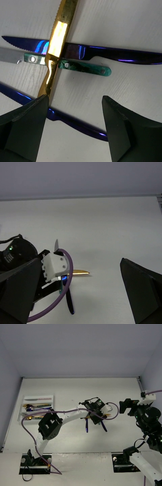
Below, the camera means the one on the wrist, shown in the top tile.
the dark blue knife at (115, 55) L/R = right
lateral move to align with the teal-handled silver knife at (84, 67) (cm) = 1 to the right
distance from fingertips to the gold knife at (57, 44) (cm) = 7
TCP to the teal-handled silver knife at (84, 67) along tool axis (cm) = 4
